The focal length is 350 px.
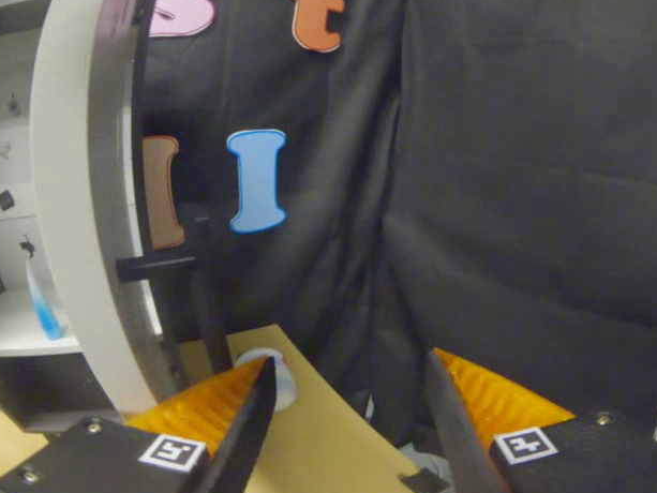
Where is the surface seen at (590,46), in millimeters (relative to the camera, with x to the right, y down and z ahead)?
(504, -437, 427)

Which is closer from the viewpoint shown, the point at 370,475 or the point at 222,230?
the point at 370,475

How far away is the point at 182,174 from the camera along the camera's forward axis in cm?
80.1

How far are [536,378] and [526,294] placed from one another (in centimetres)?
27.6

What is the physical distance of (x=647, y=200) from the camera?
1.438ft

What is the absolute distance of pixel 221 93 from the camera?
74.6 cm

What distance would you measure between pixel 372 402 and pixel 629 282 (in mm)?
1370

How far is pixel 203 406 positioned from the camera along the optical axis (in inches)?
4.16

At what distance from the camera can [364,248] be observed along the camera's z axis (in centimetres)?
113.6

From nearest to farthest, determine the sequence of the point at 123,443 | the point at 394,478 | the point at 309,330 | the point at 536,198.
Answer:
the point at 123,443, the point at 394,478, the point at 536,198, the point at 309,330

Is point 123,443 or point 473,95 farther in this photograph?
point 473,95

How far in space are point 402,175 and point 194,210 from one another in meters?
0.585

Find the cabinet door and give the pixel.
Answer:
(80, 177)

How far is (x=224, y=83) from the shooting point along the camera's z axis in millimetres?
736

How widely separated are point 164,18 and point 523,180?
93.4cm

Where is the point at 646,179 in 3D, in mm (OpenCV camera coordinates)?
(575, -127, 429)

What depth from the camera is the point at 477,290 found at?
2.746 feet

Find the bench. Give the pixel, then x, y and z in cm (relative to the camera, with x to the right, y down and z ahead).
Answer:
(311, 454), at (-4.1, 46.8, 57.2)

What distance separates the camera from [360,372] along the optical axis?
1461mm
